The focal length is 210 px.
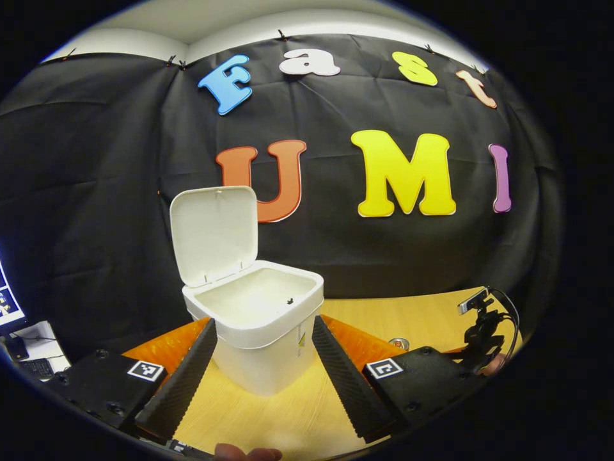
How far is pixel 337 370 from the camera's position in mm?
84

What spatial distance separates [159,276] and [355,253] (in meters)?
0.738

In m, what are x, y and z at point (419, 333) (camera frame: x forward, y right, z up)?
(0.461, 0.347, -0.329)

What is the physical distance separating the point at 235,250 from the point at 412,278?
0.592m

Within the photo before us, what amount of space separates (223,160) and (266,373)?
678 millimetres

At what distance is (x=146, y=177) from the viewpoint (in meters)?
0.560

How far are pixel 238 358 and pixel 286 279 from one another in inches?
7.92

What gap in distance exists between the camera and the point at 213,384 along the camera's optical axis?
11.87 inches

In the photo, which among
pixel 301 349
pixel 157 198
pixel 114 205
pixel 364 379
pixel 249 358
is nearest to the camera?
pixel 364 379

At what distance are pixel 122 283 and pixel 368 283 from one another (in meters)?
0.895

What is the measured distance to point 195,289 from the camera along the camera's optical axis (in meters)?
0.297

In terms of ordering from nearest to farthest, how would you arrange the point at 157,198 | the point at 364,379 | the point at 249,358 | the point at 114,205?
the point at 364,379 < the point at 249,358 < the point at 114,205 < the point at 157,198

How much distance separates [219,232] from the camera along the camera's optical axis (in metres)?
0.337

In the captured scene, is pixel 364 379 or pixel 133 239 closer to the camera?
pixel 364 379

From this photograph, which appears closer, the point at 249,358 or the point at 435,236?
the point at 249,358

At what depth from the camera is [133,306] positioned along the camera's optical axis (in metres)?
0.528

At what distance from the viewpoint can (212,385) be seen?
0.972ft

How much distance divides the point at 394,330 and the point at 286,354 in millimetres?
375

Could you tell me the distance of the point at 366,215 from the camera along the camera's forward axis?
58.5cm

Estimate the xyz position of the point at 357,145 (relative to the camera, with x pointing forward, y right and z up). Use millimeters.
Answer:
(545, 159, 280)

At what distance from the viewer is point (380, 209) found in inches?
22.58

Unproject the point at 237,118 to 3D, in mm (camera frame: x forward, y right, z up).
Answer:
(581, -219, 447)

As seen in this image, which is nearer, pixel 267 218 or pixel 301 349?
pixel 301 349
